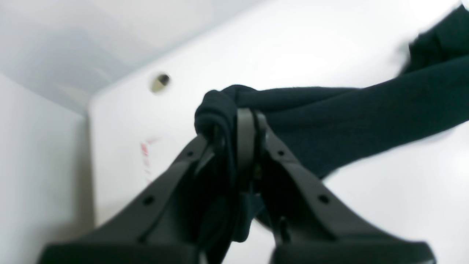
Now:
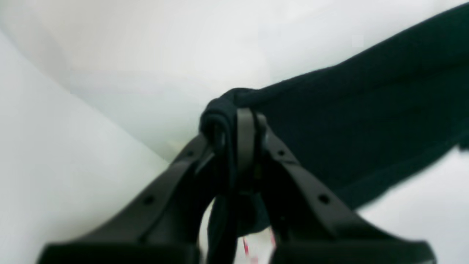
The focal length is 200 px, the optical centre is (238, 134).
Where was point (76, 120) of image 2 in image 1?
out of view
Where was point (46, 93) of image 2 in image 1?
out of view
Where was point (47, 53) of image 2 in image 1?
out of view
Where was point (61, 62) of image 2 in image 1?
out of view
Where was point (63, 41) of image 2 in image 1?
out of view
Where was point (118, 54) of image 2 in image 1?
out of view
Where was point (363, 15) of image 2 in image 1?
out of view
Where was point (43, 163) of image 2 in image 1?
out of view
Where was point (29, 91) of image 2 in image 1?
out of view
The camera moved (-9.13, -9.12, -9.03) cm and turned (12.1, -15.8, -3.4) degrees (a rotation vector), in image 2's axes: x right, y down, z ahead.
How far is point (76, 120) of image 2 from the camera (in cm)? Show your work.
Same point in image 1: out of view, so can't triangulate
Depth ≈ 46.7 cm
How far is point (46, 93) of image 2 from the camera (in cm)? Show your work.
Same point in image 1: out of view, so can't triangulate
Depth ≈ 43.5 cm
